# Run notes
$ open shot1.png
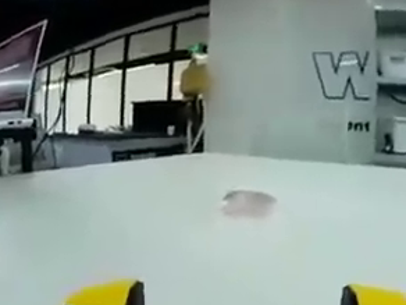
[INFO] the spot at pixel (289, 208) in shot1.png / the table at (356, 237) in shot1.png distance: 0.14 m
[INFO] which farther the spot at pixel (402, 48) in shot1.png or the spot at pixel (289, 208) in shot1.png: The spot at pixel (402, 48) in shot1.png
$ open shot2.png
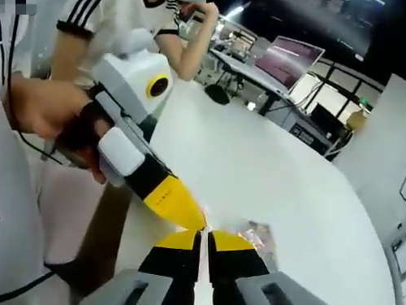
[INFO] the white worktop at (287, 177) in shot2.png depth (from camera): 0.36 m
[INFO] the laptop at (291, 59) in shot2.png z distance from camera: 0.55 m
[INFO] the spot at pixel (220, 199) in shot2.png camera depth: 0.21 m
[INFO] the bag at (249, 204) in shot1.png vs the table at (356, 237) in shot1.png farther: The bag
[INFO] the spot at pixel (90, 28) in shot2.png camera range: 0.24 m
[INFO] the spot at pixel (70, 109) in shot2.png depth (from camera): 0.10 m
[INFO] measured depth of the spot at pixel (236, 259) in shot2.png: 0.07 m
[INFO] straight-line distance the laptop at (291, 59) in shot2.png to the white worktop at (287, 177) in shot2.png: 0.50 m
